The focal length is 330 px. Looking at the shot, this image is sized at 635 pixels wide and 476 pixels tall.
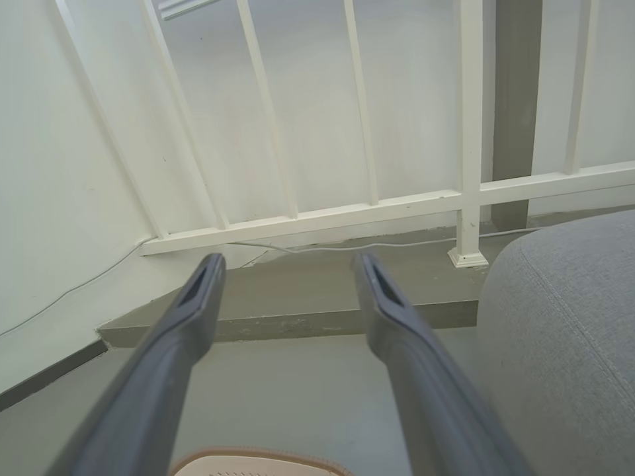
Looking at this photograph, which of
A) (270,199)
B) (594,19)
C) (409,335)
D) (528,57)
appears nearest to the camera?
(409,335)

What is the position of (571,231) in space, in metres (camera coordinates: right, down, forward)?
(0.292, -0.007, 0.401)

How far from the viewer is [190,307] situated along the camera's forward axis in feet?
0.264

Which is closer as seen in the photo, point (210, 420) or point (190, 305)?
point (190, 305)

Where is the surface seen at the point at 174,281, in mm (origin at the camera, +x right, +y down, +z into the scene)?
(-442, 138, 950)

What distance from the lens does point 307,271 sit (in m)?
0.913

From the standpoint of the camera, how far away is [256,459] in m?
0.413

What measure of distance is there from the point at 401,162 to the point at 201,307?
0.955m

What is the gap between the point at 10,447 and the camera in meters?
0.617

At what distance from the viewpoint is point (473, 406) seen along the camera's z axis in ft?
0.209

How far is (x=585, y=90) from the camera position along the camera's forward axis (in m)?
0.634

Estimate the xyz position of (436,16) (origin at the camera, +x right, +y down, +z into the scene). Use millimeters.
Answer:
(284, -529, 792)

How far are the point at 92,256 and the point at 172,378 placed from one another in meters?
0.910

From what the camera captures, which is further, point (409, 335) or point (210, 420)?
point (210, 420)

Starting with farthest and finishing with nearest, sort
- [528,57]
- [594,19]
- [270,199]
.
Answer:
[270,199] → [528,57] → [594,19]

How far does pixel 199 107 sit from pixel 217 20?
225 millimetres

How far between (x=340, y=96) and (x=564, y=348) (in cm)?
77.5

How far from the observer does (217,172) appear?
961 millimetres

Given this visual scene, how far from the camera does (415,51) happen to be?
2.737ft

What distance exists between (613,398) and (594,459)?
1.80 inches

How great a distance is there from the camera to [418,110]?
0.900 meters

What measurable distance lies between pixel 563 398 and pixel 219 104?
928mm
